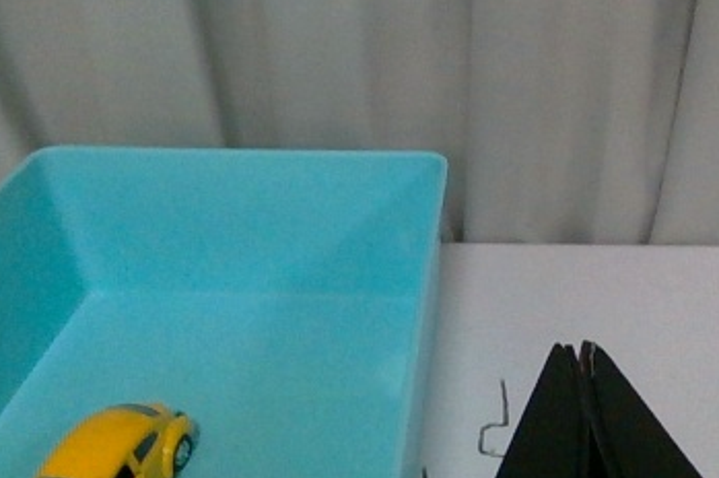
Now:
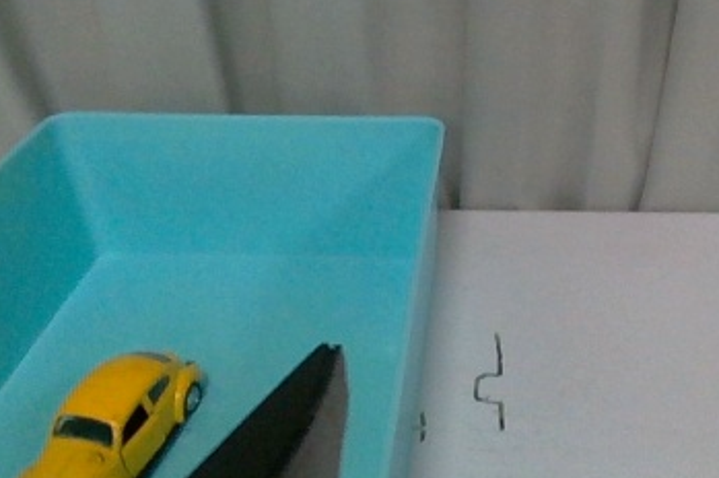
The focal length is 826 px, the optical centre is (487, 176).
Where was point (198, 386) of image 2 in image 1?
[189, 439]
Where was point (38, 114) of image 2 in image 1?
[26, 147]
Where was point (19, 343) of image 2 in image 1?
[2, 390]
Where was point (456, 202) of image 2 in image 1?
[459, 235]
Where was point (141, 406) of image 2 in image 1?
[126, 466]
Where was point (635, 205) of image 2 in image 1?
[646, 238]
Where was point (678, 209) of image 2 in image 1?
[691, 242]
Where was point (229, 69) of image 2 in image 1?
[224, 99]
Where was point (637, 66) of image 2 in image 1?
[648, 97]
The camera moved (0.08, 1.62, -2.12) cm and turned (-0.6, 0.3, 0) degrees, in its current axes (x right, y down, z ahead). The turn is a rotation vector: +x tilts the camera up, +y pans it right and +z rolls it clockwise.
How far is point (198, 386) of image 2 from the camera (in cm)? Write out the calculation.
Same point in image 1: (189, 439)
Lens distortion: small
Without the rotation = (189, 439) rotated by (0.6, -0.3, 0) degrees = (185, 430)
Parallax in y = 430 - 386 = 44 px
Pixels from centre = 430 - 176 = 254 px
Depth = (focal length * move down - pixels from centre * move ahead) / parallax = (826 * 1.62 - 254 * (-2.12)) / 44 = (1338.12 - (-538.48)) / 44 = 1876.6 / 44 = 42.6 cm
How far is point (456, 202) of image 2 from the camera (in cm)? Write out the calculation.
Same point in image 1: (459, 235)
Lens distortion: small
Without the rotation = (459, 235) rotated by (0.6, -0.3, 0) degrees = (455, 226)
Parallax in y = 226 - 202 = 24 px
Pixels from centre = 226 - 176 = 50 px
Depth = (focal length * move down - pixels from centre * move ahead) / parallax = (826 * 1.62 - 50 * (-2.12)) / 24 = (1338.12 - (-106)) / 24 = 1444.12 / 24 = 60.2 cm
